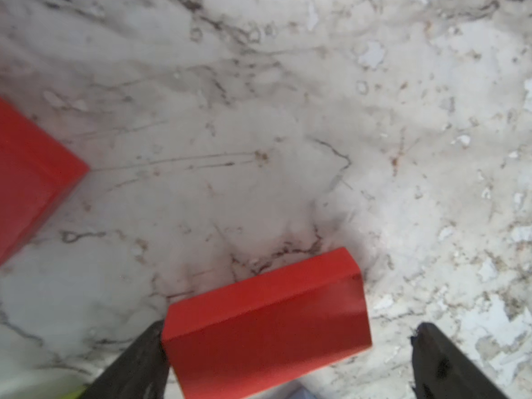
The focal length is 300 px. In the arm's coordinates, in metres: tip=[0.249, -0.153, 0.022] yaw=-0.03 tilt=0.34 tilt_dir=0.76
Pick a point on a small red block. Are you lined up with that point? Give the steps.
Small red block: at (264, 328)
Where the gripper would land: (290, 334)
Gap right in the image ≈ -0.009 m
Gap up in the image ≈ 0.006 m
Image right, in the arm's axes = (cos(yaw), sin(yaw)) = (cos(-0.03), sin(-0.03)) = (1.000, -0.030)
Image up, in the arm's axes = (-sin(yaw), cos(yaw)) = (0.030, 1.000)
Move = gap right · image right + gap up · image up = -0.009 · (1.000, -0.030) + 0.006 · (0.030, 1.000) = (-0.009, 0.006) m
Target = tip + move = (0.249, -0.153) + (-0.009, 0.006) = (0.240, -0.147) m
Length of the move = √((-0.009)² + 0.006²) = 0.011 m
Lined up (within 0.02 m)? 0.011 < 0.02, so yes
